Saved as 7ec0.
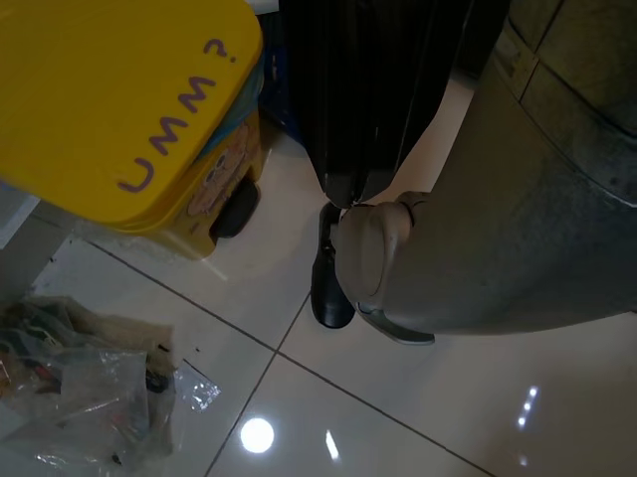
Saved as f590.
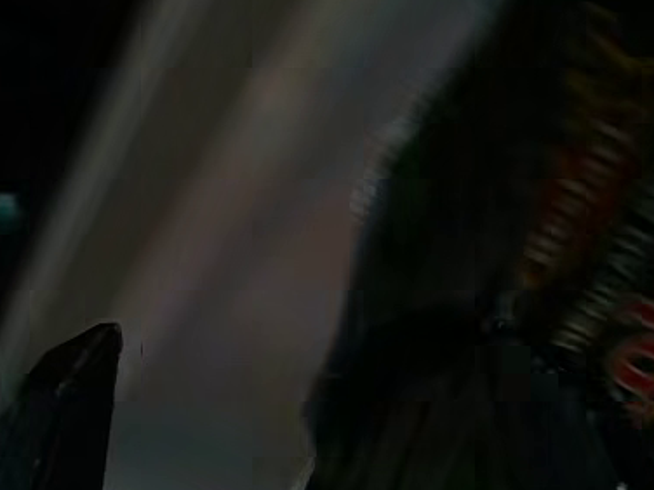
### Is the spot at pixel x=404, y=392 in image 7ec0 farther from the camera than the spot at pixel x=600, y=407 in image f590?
Yes.

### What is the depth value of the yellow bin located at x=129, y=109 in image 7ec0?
14.1 in.

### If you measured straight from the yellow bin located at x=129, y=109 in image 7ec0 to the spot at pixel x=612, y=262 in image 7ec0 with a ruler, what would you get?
14.9 in.

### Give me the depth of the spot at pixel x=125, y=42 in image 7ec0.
14.5 in.

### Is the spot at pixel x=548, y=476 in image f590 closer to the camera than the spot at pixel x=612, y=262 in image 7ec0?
Yes.

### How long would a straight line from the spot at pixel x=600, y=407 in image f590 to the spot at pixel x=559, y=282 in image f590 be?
1.1 in.

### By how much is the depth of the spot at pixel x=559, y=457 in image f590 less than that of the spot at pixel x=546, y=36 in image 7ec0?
1.7 in.

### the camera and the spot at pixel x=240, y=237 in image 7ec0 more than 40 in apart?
No.

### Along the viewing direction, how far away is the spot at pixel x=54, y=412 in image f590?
3.0 in.

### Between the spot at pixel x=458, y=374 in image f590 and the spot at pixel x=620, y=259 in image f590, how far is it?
1.2 in.

